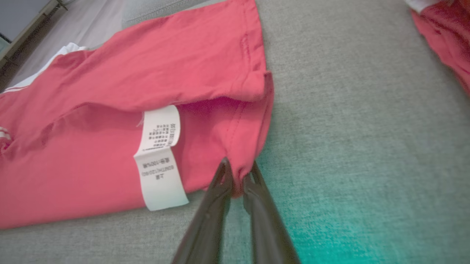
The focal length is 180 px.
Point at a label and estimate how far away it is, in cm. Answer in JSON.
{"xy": [160, 157], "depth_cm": 10.1}
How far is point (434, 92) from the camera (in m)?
0.099
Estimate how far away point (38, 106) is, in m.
0.192
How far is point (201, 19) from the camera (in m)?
0.196
